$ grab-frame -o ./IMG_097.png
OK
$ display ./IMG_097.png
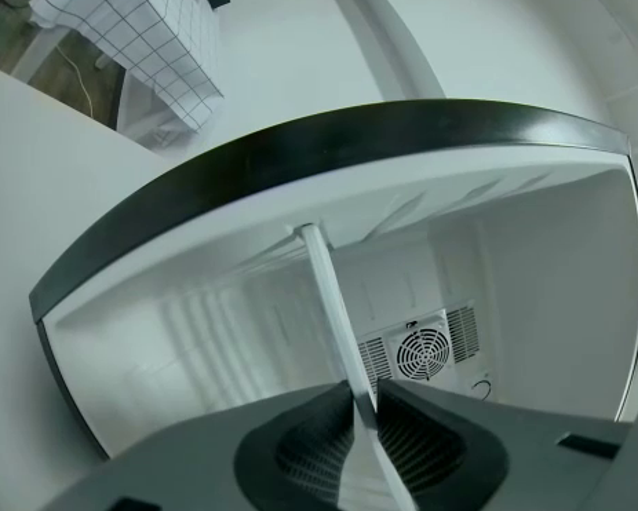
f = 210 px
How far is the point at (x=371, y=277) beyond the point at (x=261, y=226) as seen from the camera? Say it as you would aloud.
seven inches
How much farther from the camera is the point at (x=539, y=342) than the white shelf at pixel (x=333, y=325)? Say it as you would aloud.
three inches
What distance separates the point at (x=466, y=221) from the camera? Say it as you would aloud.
ten inches
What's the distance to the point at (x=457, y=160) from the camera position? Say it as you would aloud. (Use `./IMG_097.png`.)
two inches
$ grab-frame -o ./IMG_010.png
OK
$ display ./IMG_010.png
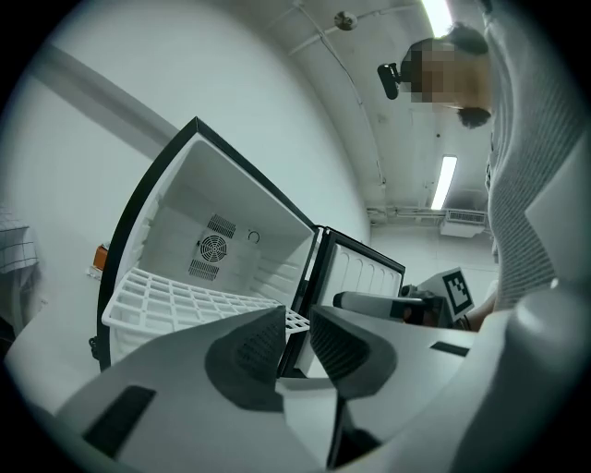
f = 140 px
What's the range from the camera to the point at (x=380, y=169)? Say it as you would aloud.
seventy-nine inches
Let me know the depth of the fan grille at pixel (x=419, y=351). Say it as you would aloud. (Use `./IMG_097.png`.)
ten inches
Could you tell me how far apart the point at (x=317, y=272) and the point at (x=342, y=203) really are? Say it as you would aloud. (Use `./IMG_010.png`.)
seventy-two inches
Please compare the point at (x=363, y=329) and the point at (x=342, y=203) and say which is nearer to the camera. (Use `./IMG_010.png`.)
the point at (x=363, y=329)
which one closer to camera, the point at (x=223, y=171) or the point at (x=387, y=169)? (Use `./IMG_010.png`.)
the point at (x=223, y=171)
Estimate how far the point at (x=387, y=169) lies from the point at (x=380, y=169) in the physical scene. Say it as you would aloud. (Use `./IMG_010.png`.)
sixteen inches
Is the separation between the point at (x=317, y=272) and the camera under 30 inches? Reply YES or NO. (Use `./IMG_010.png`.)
YES
